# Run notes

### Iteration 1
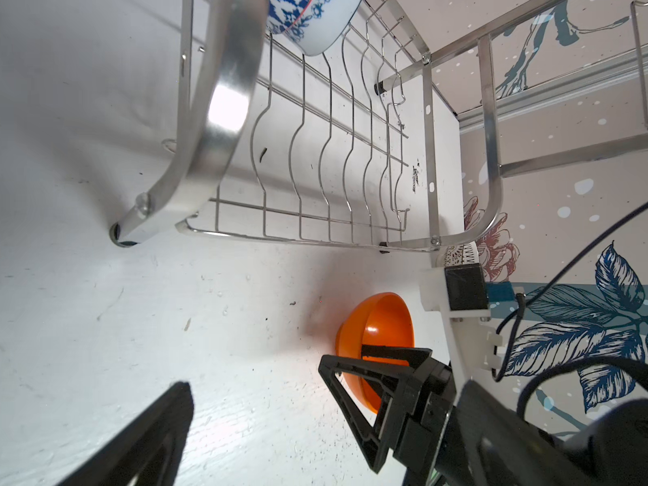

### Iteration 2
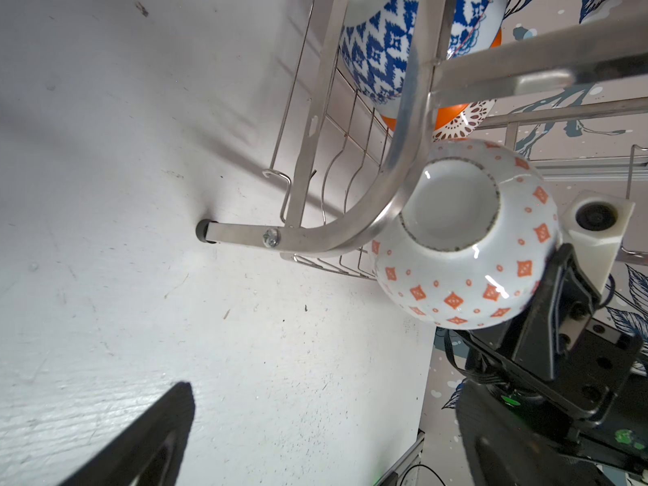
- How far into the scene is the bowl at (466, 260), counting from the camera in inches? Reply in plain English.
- Estimated at 5.3 inches.
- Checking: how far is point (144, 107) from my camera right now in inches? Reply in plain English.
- Estimated at 6.3 inches.
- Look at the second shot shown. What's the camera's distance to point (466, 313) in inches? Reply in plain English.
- 5.8 inches, roughly.
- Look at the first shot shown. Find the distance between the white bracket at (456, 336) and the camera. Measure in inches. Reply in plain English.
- Estimated at 8.0 inches.
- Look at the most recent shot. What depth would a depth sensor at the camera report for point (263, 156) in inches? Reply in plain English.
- That's 9.0 inches.
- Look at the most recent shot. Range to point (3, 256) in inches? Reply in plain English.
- Estimated at 4.9 inches.
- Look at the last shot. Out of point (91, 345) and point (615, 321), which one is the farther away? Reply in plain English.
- My answer is point (615, 321).
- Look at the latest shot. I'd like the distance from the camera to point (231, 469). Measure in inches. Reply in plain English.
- Roughly 9.7 inches from the viewpoint.
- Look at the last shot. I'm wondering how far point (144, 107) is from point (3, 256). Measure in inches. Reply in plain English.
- Just about 3.8 inches.
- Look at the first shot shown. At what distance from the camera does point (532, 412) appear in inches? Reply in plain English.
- About 25.3 inches from the camera.
